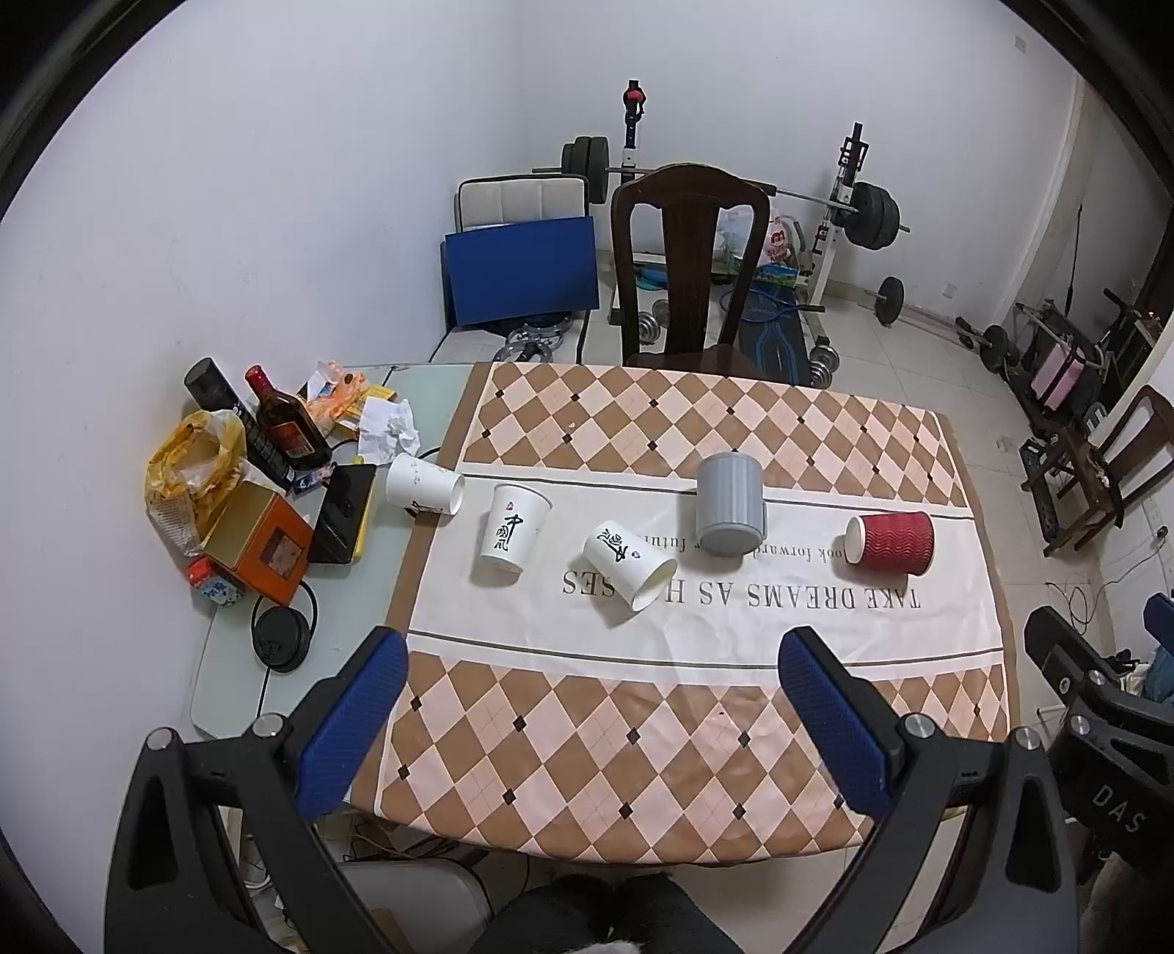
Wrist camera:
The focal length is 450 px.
After rotating the picture a whole turn, is the red ribbed paper cup @ (891, 541) on the left or right of the phone?
Right

If a finger tracing straight across the picture must touch the grey mug before the phone, does it start from the right or left?
Right

Suppose a straight sweep across the picture passes the grey mug and then the dark bottle @ (282, 430). Does it end on the right or left side?
Left

For someone opposite the camera, to bring the white paper cup @ (426, 483) closer to the red ribbed paper cup @ (891, 541), should I say move it to your right or left?
Left

